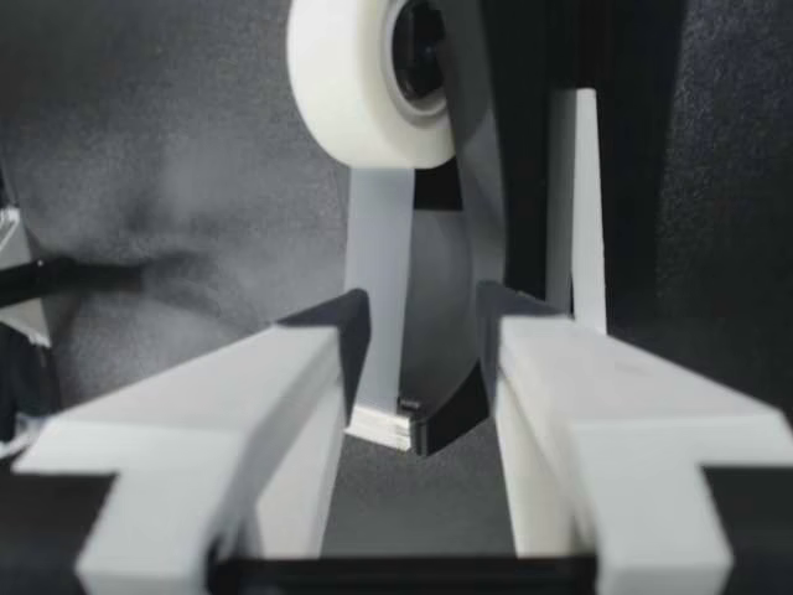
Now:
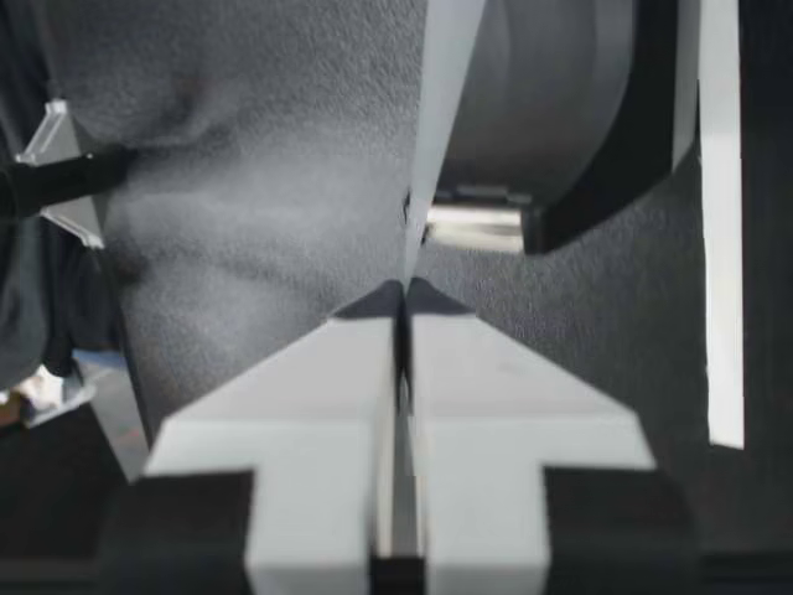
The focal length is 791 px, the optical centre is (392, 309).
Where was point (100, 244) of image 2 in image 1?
[47, 342]
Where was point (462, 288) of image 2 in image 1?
hidden
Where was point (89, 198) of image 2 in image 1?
[38, 301]
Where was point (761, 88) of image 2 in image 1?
[622, 294]
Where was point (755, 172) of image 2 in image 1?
hidden
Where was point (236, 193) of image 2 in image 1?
[178, 315]
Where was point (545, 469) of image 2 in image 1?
on the gripper
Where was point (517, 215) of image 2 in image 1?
[407, 420]
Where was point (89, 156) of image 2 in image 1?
[40, 263]
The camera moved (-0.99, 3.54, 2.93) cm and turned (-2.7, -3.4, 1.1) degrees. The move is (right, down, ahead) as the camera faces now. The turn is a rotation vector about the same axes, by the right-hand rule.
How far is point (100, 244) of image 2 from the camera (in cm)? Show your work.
In image 1: (47, 342)
Lens distortion: small
With the camera's turn undone = (47, 342) rotated by (2.7, 3.4, -1.1) degrees = (102, 310)
Shift in y = 310 - 244 = 66 px
Pixels from centre = 310 - 309 = 1 px
Depth = (focal length * move down - pixels from centre * move ahead) / shift = (791 * 3.54 - 1 * 2.93) / 66 = (2800.14 - 2.93) / 66 = 2797.21 / 66 = 42.4 cm
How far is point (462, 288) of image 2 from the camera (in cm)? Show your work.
In image 1: hidden, so can't triangulate
Estimated depth: about 26.1 cm
